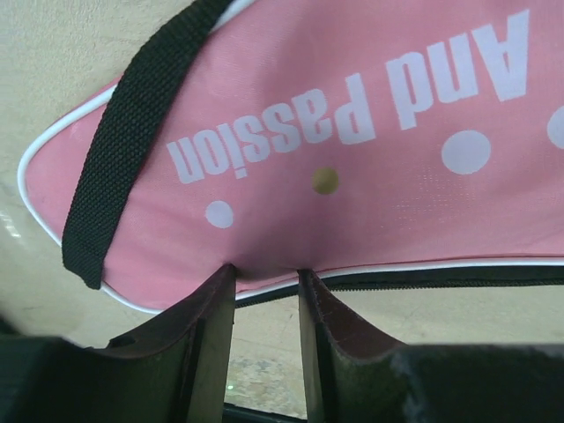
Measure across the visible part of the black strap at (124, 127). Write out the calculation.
Real span ≈ 2.0 cm
Opposite edges: (102, 117), (153, 140)
Span in the image = √((153 − 102)² + (140 − 117)²) = 56 px
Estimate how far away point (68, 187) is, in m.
0.14
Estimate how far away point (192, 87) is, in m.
0.11
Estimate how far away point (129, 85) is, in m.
0.11
